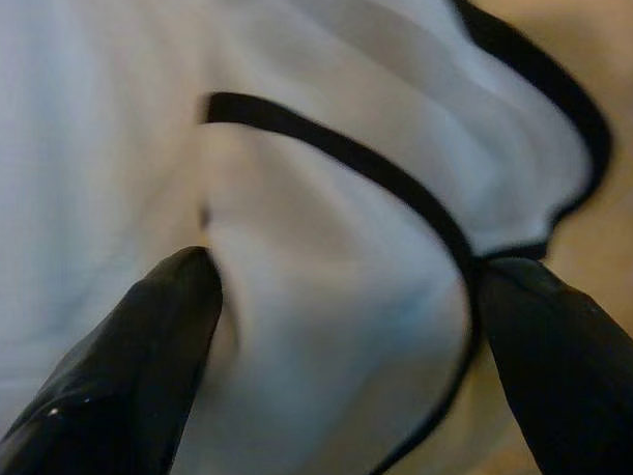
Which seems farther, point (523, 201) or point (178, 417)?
point (523, 201)

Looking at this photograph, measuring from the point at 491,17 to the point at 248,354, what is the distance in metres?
0.094

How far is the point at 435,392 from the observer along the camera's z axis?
0.099 meters

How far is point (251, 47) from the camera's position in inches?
3.78

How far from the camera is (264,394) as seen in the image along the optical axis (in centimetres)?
8.8

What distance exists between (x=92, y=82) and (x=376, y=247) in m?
0.079

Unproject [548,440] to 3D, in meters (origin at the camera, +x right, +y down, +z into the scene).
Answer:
(0.040, 0.035, 0.074)

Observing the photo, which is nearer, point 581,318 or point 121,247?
point 581,318

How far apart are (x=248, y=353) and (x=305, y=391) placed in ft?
0.047

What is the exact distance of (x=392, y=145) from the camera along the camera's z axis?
9.1 centimetres

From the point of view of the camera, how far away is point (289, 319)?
86mm

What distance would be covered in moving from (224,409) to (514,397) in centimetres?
5.9

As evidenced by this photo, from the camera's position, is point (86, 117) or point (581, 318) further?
point (86, 117)

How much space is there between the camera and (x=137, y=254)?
0.098 meters

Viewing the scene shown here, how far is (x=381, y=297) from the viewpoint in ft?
0.289

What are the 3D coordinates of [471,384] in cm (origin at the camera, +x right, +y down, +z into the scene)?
(3.7, 3.5, 10.2)

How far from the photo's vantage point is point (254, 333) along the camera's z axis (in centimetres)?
8.7

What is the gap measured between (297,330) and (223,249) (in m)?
0.023

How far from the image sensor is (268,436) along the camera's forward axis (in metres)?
0.090

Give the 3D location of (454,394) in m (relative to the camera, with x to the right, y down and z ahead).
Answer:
(0.033, 0.037, 0.102)

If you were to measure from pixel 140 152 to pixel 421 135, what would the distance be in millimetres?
66
